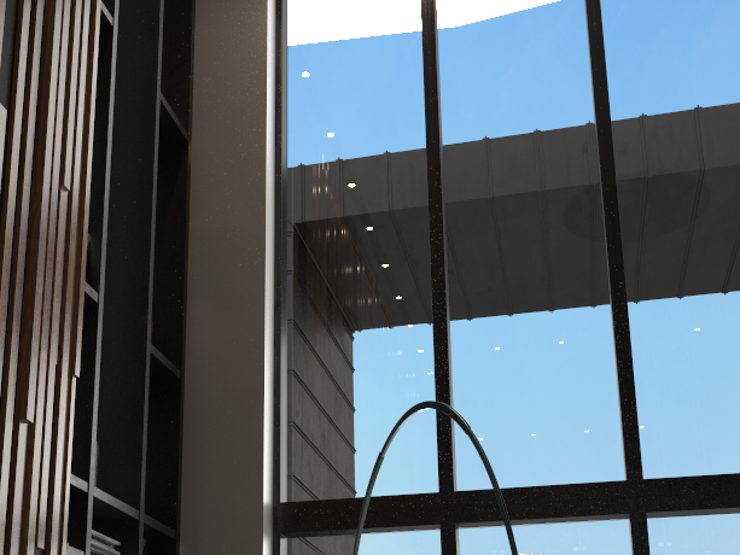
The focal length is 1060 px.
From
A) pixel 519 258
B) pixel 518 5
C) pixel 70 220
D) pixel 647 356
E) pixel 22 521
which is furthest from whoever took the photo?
pixel 518 5

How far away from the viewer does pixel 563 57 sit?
5936mm

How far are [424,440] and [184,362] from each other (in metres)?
1.27

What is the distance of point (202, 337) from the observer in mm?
5366

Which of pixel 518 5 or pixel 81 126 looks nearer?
pixel 81 126

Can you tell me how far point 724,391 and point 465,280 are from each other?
53.7 inches

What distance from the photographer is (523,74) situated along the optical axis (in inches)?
234

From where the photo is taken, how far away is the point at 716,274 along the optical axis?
525cm

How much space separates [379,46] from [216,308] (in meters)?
1.82

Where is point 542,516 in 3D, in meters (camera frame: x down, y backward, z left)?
(1.09, -4.80, -0.80)

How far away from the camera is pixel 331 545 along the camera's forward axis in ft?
16.5

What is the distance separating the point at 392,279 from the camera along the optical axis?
5.59 m

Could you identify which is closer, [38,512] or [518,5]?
[38,512]

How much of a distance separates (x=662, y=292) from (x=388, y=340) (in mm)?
1346

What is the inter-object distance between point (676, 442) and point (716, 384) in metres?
0.33

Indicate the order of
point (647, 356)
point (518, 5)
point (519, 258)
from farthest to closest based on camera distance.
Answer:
point (518, 5) → point (519, 258) → point (647, 356)

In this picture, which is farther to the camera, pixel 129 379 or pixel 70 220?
pixel 129 379

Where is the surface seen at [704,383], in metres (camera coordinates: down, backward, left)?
(0.50, -5.04, -1.56)

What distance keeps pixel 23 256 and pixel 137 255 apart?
1594 mm

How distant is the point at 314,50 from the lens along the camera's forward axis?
6.29 meters

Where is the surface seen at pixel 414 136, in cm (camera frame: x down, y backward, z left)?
(-73, -592, -23)

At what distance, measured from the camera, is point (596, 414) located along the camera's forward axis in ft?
16.6

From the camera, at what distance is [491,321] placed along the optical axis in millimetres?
5379
